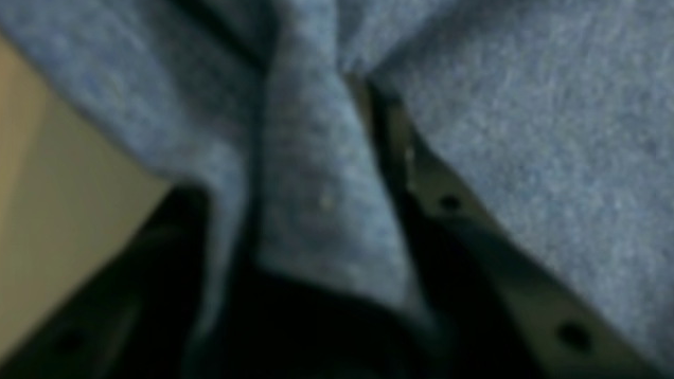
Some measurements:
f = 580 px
The range from the camera to the cloth seen at <645, 25> is 12.9 cm.
The camera depth at point <31, 366> is 6.2 cm.
For point <656, 238> versus point <66, 159>, closer to the camera is point <66, 159>.
The estimated depth of point <556, 320> from the camera is 6.8 cm.
